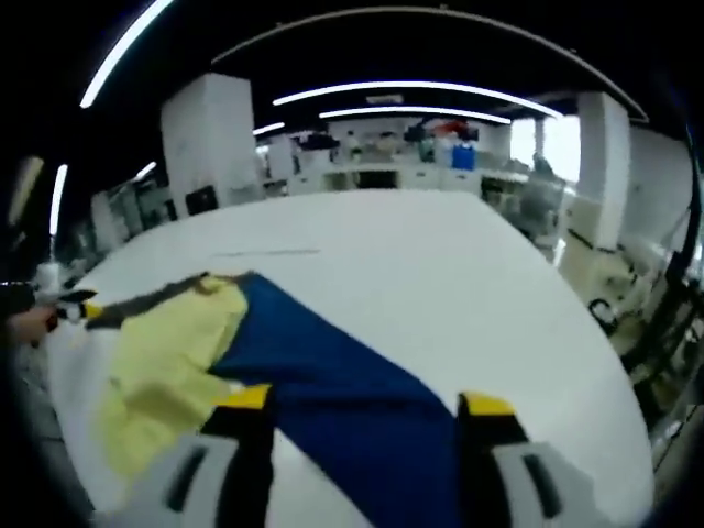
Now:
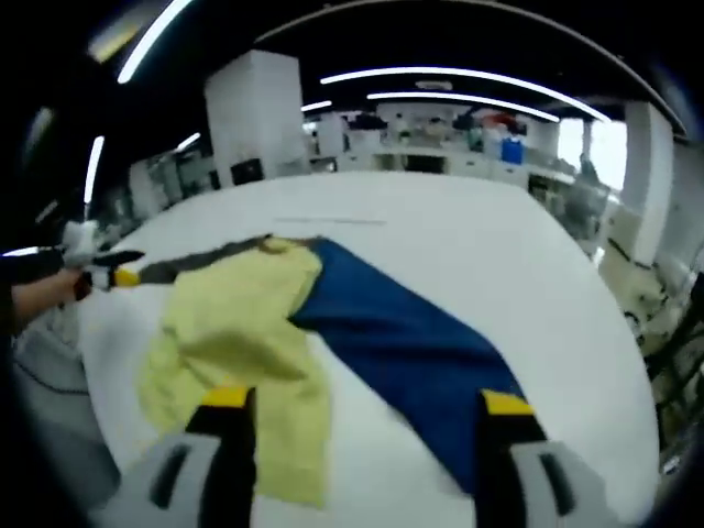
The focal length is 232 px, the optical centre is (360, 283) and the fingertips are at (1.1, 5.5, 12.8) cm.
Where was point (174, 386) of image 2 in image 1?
[126, 437]
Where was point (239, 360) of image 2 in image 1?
[170, 414]
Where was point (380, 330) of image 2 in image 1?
[303, 378]
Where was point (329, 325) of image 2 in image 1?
[252, 374]
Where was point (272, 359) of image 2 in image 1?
[196, 415]
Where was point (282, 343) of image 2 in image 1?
[203, 397]
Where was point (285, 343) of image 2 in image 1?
[206, 397]
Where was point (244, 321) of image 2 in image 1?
[171, 373]
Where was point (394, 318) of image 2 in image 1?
[315, 363]
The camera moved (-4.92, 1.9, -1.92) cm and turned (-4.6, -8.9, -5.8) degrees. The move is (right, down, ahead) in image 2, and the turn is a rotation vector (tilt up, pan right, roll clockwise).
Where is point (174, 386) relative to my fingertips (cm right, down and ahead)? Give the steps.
In image 1: (126, 437)
Lens distortion: too large to triangulate
Depth ≈ 17.3 cm
Right of the camera ≈ -20.4 cm
Down from the camera ≈ 11.3 cm
From the fingertips = (right, down, depth) − fingertips = (-20.4, 11.3, 17.3) − (1.1, 5.5, 12.8) = (-21.5, 5.8, 4.5) cm
Would the fingertips close on that exact spot? no
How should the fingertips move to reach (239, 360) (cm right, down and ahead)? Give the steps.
In image 1: (170, 414)
Lens distortion: too large to triangulate
Depth ≈ 18.0 cm
Right of the camera ≈ -10.9 cm
Down from the camera ≈ 6.9 cm
From the fingertips = (right, down, depth) − fingertips = (-10.9, 6.9, 18.0) − (1.1, 5.5, 12.8) = (-12.0, 1.4, 5.2) cm
Would the fingertips close on that exact spot? no
